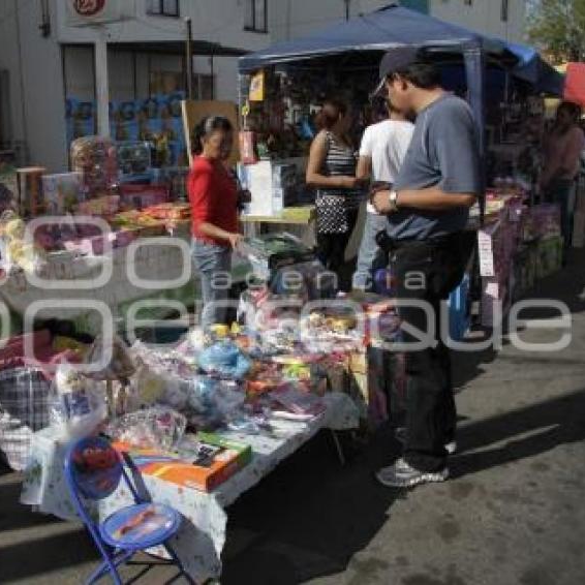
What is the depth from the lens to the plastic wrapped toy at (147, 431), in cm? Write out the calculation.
Opposite edges: (109, 424), (186, 434)
Actual span across the view ≈ 35.7 cm
Span in the image = √((186 - 109)² + (434 - 424)²) = 78 px
Focal length ≈ 700 px
Depth = focal length × actual span / span in the image = 700 × 35.7 / 78 = 320.4 cm
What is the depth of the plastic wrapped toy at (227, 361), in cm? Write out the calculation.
Opposite edges: (196, 359), (251, 359)
Actual span across the view ≈ 31.3 cm
Span in the image = 251 - 196 = 55 px
Depth = focal length × actual span / span in the image = 700 × 31.3 / 55 = 398.4 cm
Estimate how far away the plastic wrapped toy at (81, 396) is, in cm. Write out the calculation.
Opposite edges: (70, 364), (70, 438)
Actual span across the view ≈ 34.8 cm
Span in the image = 438 - 364 = 74 px
Depth = focal length × actual span / span in the image = 700 × 34.8 / 74 = 329.2 cm
